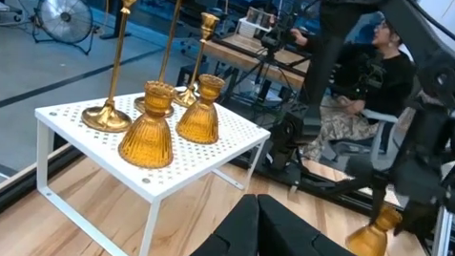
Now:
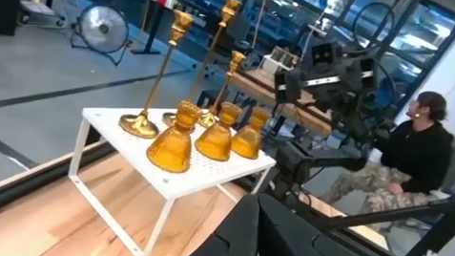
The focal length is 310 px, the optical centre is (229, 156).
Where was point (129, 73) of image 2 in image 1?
[102, 60]
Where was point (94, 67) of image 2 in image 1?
[64, 60]
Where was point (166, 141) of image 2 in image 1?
[139, 132]
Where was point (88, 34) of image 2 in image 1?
[50, 26]
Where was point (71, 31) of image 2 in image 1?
[31, 24]
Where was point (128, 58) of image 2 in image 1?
[98, 45]
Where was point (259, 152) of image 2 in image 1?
[250, 125]
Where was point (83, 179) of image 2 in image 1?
[55, 189]
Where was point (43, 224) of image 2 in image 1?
[14, 251]
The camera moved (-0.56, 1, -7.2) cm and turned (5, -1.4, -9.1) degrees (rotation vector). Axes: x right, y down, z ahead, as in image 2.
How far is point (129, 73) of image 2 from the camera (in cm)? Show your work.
Same point in image 1: (102, 60)
Lens distortion: small
Corrected for the turn = (102, 60) rotated by (-5, 1.4, 9.1) degrees = (128, 72)
Parallax in x = 128 − 129 = -1 px, too small to triangulate
Depth ≈ 372.4 cm
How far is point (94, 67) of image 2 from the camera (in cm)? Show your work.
Same point in image 1: (64, 60)
Lens distortion: small
Corrected for the turn = (64, 60) rotated by (-5, 1.4, 9.1) degrees = (92, 67)
Parallax in x = 92 − 94 = -2 px, too small to triangulate
Depth ≈ 338.1 cm
